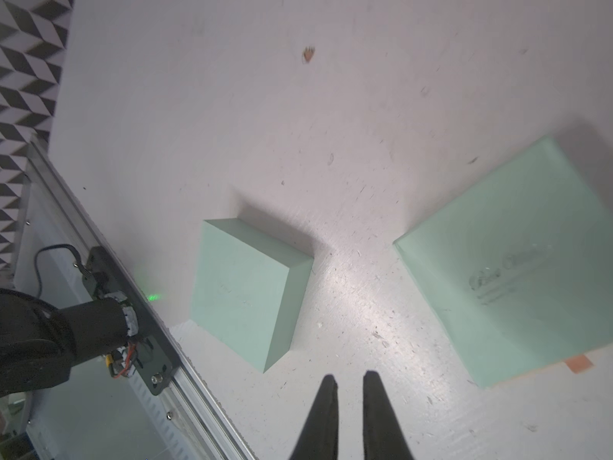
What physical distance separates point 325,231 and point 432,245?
8.5cm

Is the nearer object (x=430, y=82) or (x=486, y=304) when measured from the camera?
(x=486, y=304)

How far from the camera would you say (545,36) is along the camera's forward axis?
13.3 cm

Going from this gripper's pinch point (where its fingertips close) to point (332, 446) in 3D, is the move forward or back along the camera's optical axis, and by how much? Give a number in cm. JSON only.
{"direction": "back", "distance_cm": 3.1}

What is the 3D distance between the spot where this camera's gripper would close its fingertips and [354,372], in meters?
0.126

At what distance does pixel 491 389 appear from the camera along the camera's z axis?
0.159 metres

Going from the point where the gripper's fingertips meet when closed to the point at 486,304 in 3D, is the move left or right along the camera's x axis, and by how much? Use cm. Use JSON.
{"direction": "right", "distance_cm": 8.2}

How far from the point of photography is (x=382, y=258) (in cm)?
18.4

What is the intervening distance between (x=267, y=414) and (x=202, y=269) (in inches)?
5.80

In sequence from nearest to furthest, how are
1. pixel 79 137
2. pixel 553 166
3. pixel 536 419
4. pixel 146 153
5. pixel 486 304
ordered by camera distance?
pixel 553 166 < pixel 486 304 < pixel 536 419 < pixel 146 153 < pixel 79 137

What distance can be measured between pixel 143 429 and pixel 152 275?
0.712 ft

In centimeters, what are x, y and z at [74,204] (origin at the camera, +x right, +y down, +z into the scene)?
(-33.6, -3.3, 39.9)

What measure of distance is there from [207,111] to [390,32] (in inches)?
6.78

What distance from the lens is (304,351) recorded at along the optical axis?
8.82 inches

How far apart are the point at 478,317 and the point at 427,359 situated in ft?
0.210

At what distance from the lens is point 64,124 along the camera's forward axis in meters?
0.391

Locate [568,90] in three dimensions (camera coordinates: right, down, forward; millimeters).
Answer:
(141, -70, 130)

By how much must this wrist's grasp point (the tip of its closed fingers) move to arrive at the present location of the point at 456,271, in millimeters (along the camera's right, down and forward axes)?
(69, -33, 39)

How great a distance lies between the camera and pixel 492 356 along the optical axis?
0.419 feet

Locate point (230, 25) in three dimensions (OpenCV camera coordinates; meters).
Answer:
(-0.065, -0.165, 0.232)

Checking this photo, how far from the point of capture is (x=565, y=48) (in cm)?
13.0

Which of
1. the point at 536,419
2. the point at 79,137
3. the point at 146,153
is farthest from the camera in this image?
the point at 79,137

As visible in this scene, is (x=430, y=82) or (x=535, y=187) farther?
(x=430, y=82)

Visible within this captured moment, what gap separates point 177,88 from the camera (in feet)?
0.889

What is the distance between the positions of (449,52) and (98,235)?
0.444 metres

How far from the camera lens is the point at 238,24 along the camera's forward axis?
22.7cm

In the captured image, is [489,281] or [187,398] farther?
[187,398]
